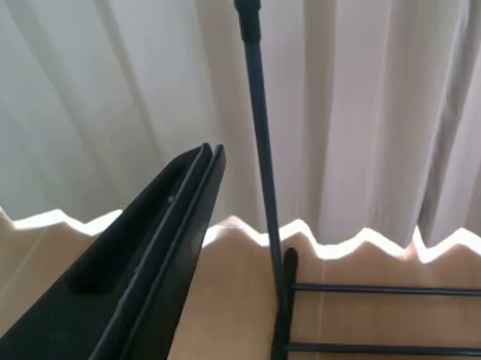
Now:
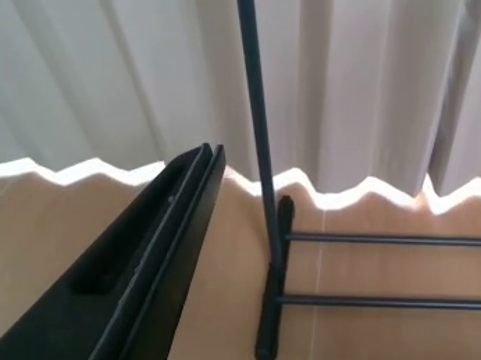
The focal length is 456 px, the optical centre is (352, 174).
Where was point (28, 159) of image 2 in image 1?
[58, 210]
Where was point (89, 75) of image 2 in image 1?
[118, 148]
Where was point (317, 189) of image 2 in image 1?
[318, 240]
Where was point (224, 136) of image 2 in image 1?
[236, 196]
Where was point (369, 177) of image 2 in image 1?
[364, 228]
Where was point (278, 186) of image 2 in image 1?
[284, 237]
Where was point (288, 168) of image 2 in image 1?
[292, 220]
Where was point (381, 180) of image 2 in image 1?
[375, 231]
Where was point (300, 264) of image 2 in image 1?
[304, 314]
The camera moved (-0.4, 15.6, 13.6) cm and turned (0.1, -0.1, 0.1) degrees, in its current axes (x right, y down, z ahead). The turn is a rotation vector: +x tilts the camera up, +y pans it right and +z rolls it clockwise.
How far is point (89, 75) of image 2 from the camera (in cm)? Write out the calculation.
In image 1: (118, 148)
Lens distortion: small
With the camera's turn undone = (118, 148) rotated by (-0.1, 0.1, -0.1) degrees = (119, 149)
Shift in y = 149 - 75 = 74 px
Pixels from centre = 149 - 174 = -25 px
Depth = (focal length · move down - pixels from centre · move ahead) / shift = (456 · 15.6 - (-25) · 13.6) / 74 = (7113.6 - (-340)) / 74 = 7453.6 / 74 = 100.7 cm
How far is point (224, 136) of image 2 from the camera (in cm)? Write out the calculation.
In image 1: (236, 196)
Lens distortion: small
With the camera's turn undone = (236, 196) rotated by (-0.1, 0.1, -0.1) degrees = (237, 197)
Shift in y = 197 - 136 = 61 px
Pixels from centre = 197 - 174 = 23 px
Depth = (focal length · move down - pixels from centre · move ahead) / shift = (456 · 15.6 - 23 · 13.6) / 61 = (7113.6 - 312.8) / 61 = 6800.8 / 61 = 111.5 cm
